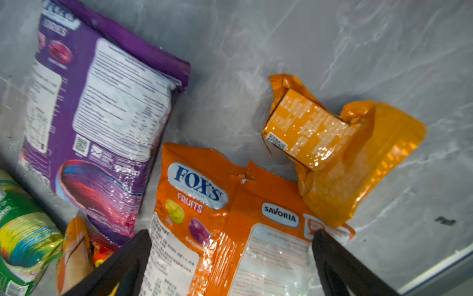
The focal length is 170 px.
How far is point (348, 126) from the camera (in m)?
0.09
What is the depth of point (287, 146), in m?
0.10
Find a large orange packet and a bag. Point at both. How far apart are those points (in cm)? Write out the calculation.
Large orange packet: at (219, 199), depth ≈ 10.2 cm
Bag: at (106, 80), depth ≈ 10.9 cm
Gap in the image plane ≈ 10.3 cm
Depth gap = 10.9 − 10.2 = 0.7 cm
Total distance = √(gap in the image plane² + depth gap²) = √(10.3² + 0.7²) = 10.3 cm
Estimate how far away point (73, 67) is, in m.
0.11
